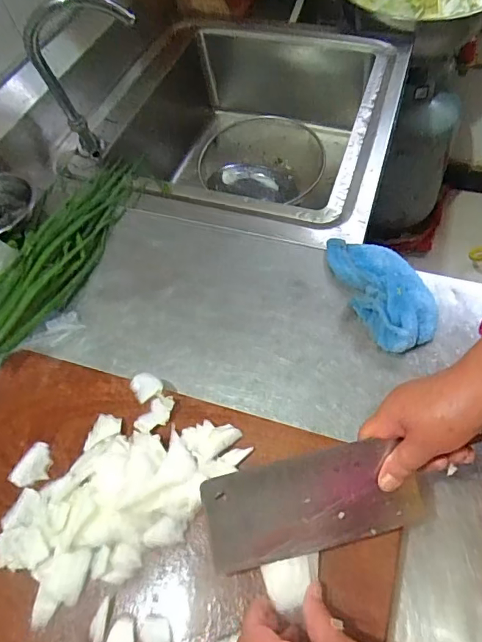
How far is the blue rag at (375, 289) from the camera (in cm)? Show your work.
Edge pixels: (333, 238), (409, 351)
Real size: about 17.8 cm
Apparent size = sqrt((409 - 333)^2 + (351 - 238)^2) = 136 px
Focal length: about 480 px
Depth = focal length * real size / apparent size = 480 * 17.8 / 136 = 62.8 cm
